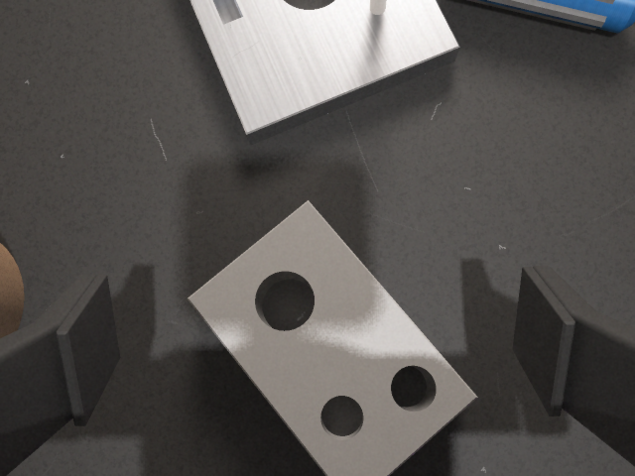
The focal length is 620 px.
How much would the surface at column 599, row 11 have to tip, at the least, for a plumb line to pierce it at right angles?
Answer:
55 deg
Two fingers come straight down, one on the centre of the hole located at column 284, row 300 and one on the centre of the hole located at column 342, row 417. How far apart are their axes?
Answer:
3.7 cm
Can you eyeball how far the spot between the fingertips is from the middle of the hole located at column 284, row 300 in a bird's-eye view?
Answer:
1.2 cm
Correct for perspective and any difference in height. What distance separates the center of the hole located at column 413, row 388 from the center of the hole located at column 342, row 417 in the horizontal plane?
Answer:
2.2 cm
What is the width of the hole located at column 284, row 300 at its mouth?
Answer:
1.8 cm
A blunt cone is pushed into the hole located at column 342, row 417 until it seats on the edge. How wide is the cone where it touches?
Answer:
1.2 cm
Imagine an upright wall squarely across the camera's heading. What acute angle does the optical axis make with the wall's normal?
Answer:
78 deg
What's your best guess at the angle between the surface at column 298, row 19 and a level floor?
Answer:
0 deg
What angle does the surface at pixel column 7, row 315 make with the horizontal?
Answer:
85 deg
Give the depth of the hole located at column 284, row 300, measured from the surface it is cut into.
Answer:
1.8 cm
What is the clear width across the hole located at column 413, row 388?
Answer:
1.3 cm
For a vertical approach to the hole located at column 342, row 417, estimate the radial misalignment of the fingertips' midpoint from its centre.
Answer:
2.7 cm
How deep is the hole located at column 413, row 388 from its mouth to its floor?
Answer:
2.1 cm
